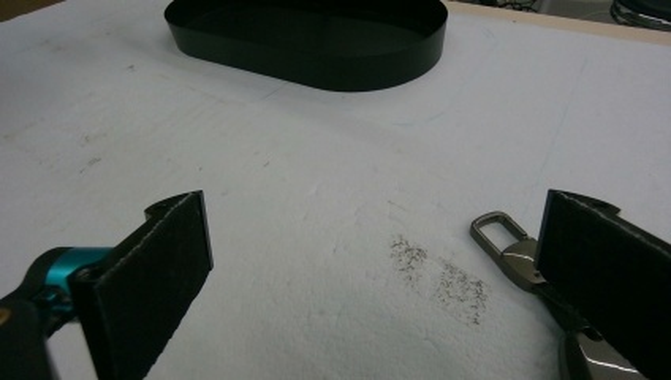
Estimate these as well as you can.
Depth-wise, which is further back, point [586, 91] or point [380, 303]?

Point [586, 91].

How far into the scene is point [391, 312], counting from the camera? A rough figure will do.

6 in.

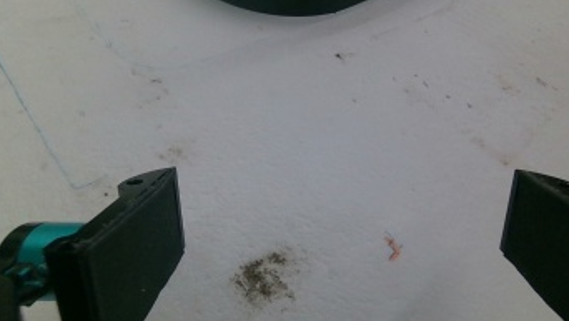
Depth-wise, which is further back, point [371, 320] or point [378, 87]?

Point [378, 87].

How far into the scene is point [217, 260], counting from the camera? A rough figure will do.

6 in.

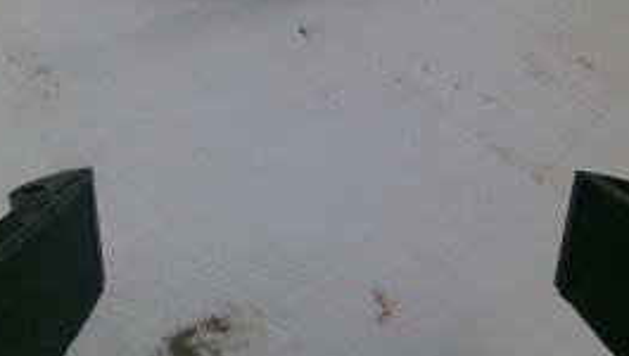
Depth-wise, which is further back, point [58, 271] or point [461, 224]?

Point [461, 224].

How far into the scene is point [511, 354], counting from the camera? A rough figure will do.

6 in.

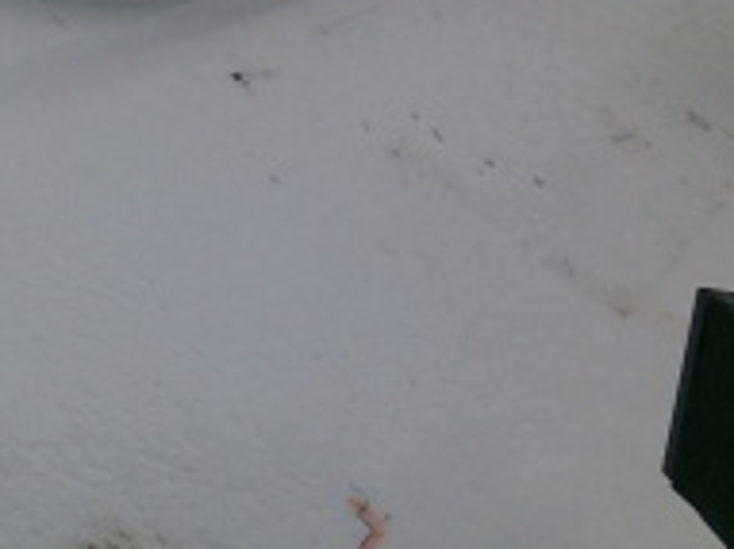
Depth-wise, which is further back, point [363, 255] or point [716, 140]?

Point [716, 140].

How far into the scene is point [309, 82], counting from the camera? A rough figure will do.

10 in.

